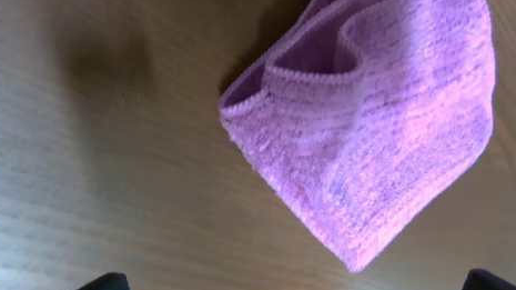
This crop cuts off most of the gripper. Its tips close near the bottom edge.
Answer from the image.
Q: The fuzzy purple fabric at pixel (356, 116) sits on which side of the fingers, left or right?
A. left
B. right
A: B. right
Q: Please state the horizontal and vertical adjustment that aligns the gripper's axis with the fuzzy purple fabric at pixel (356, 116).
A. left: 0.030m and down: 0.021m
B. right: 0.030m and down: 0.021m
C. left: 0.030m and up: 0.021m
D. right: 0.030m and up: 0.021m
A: D. right: 0.030m and up: 0.021m
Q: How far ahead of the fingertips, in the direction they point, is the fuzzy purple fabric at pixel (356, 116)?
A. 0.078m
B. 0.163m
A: A. 0.078m
